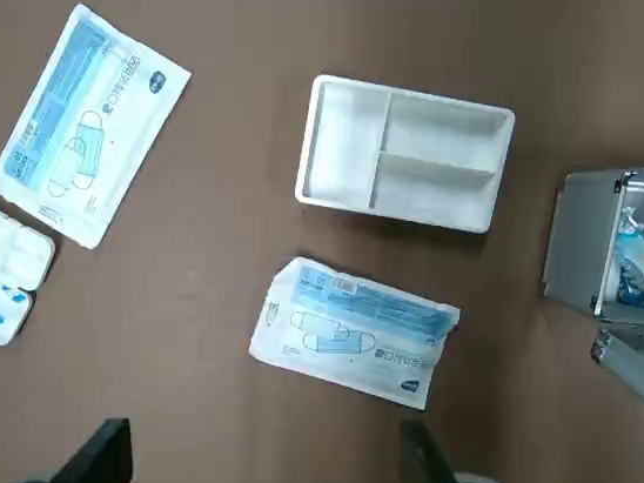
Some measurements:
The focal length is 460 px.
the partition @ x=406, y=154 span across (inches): 6
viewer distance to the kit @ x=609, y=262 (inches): 18
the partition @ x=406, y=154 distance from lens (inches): 22
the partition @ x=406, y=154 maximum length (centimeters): 24
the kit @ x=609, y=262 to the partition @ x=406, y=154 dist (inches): 10
